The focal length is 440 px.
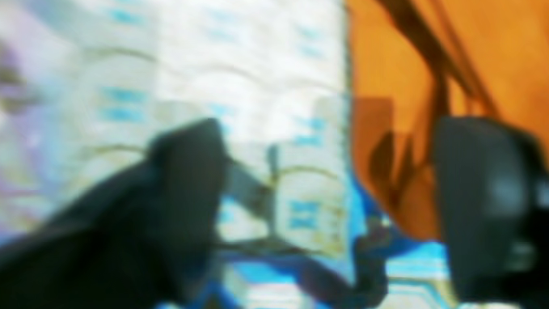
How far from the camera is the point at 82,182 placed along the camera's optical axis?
0.481 ft

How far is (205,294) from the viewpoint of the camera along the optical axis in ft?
0.497

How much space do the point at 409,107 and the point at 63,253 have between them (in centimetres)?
11.2

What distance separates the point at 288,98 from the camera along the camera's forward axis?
0.486 ft

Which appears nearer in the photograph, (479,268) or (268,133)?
(479,268)

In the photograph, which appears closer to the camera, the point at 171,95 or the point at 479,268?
the point at 479,268

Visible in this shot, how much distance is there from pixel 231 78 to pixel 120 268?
0.265ft

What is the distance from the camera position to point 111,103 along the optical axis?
0.145 meters

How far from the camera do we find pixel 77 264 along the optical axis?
7.1cm

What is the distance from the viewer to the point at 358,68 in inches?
5.75

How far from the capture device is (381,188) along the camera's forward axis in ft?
0.489

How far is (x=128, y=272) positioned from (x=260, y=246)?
7.3 centimetres

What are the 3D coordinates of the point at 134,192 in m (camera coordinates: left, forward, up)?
(0.024, 0.084, -0.007)

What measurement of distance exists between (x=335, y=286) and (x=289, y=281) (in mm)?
17

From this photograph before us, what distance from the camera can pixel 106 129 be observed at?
0.479ft

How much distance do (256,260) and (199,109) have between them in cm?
5.3

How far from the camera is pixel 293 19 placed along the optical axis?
0.146m

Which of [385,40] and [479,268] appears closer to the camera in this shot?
[479,268]

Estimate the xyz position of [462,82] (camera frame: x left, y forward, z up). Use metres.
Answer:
(-0.063, 0.140, 0.024)

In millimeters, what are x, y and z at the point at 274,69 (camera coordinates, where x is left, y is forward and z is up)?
(-1, 147, 28)

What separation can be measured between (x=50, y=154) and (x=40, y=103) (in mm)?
15
